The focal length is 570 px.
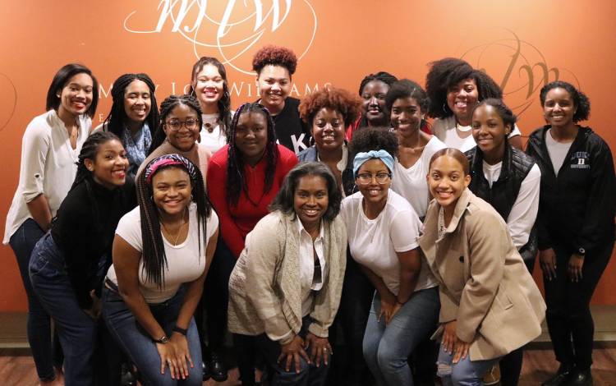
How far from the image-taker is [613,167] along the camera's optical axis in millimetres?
3057

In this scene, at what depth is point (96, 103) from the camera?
320 centimetres

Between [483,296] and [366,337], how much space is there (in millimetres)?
615

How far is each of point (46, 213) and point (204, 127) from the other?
3.16ft

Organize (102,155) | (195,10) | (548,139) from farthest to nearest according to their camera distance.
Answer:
(195,10) → (548,139) → (102,155)

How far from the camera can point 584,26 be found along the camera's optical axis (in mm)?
3797

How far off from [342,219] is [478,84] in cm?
124

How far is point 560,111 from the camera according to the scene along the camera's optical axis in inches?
119

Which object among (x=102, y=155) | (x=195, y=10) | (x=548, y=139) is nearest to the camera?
(x=102, y=155)

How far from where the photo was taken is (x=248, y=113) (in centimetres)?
287

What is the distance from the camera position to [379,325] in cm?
274

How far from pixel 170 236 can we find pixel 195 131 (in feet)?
2.09

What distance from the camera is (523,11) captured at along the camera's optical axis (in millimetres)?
3777

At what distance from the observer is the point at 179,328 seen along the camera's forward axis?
259 centimetres

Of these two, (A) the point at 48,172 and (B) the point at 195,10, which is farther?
(B) the point at 195,10

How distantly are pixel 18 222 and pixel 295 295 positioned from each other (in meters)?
1.58

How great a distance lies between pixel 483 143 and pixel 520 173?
231 mm

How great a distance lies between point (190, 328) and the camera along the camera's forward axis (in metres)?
2.66

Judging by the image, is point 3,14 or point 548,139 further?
point 3,14

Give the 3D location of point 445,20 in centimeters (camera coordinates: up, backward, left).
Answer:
(115, -379, -92)

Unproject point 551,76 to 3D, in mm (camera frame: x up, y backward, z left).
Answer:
(787, -3836, -1648)

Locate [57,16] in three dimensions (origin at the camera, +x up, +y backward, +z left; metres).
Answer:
(1.19, -3.80, 1.68)
